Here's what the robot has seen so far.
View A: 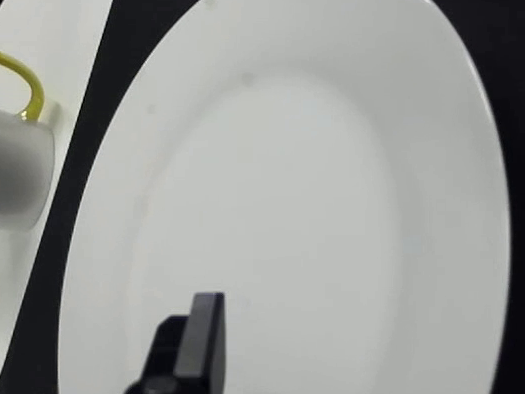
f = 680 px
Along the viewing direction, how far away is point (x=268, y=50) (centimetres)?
Around 26.8 cm.

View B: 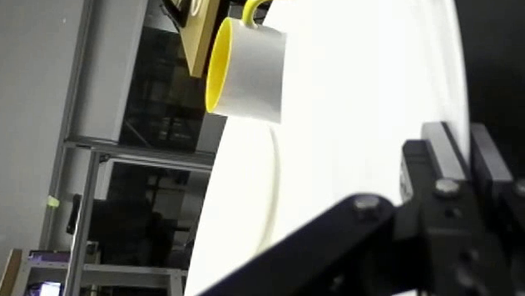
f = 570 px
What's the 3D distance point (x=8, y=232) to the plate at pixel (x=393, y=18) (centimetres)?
Around 433.3 cm.

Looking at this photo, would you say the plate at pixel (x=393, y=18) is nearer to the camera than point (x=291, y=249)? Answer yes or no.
No.

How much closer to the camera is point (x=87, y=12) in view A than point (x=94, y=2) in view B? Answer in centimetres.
339.9 cm.

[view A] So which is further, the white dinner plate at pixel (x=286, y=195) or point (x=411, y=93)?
The white dinner plate at pixel (x=286, y=195).

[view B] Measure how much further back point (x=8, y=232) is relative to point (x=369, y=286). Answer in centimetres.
Around 404.7 cm.

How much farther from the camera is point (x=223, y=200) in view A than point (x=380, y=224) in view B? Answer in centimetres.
16.5 cm.

